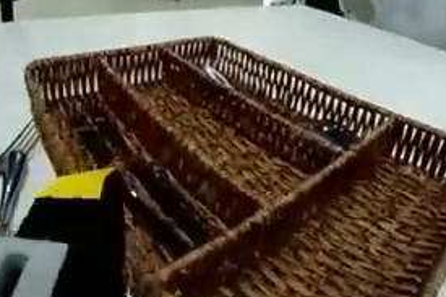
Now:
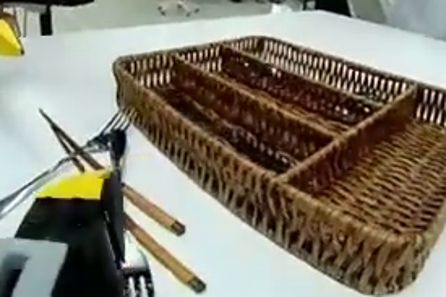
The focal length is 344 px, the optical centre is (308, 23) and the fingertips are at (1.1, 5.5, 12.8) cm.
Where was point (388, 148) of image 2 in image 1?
[346, 206]
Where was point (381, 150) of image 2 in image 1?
[336, 208]
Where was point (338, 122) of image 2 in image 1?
[284, 163]
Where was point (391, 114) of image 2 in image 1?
[355, 159]
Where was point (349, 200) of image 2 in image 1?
[277, 288]
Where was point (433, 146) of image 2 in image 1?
[408, 203]
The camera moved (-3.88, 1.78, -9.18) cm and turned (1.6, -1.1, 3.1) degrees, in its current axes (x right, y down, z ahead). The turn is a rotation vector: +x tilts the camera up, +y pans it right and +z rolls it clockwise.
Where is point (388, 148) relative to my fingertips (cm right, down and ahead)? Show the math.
In image 1: (346, 206)
Lens distortion: too large to triangulate
Depth ≈ 31.9 cm
Right of the camera ≈ 7.9 cm
Down from the camera ≈ 12.4 cm
From the fingertips = (right, down, depth) - fingertips = (7.9, 12.4, 31.9) - (1.1, 5.5, 12.8) = (6.8, 6.9, 19.1) cm
Is that point where the fingertips would close? no
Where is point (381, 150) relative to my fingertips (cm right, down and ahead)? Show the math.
In image 1: (336, 208)
Lens distortion: too large to triangulate
Depth ≈ 31.4 cm
Right of the camera ≈ 7.1 cm
Down from the camera ≈ 12.3 cm
From the fingertips = (right, down, depth) - fingertips = (7.1, 12.3, 31.4) - (1.1, 5.5, 12.8) = (6.0, 6.8, 18.6) cm
Is that point where the fingertips would close? no
